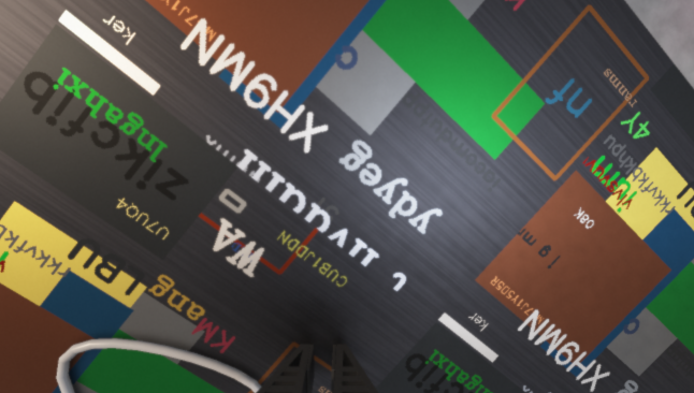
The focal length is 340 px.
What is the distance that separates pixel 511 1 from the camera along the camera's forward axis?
0.139 meters

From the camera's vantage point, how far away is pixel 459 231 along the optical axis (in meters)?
0.153

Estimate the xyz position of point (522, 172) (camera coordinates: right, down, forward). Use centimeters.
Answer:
(8.0, -1.1, 15.0)

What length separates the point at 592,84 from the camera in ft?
0.479

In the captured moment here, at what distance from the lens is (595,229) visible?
0.157 meters

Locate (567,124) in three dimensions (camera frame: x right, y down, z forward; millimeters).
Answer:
(99, -32, 148)

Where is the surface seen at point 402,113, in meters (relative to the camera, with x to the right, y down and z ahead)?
(0.024, -0.035, 0.143)

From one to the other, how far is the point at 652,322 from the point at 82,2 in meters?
0.292

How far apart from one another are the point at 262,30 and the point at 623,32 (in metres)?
0.152

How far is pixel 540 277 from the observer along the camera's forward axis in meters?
0.160

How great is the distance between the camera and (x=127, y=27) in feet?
0.433

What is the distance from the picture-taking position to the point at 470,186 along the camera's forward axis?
15.0 cm

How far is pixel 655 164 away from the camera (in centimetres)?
15.4

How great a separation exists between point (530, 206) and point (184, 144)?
0.502 ft

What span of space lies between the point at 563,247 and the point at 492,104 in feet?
0.254

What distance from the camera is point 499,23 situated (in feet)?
0.458
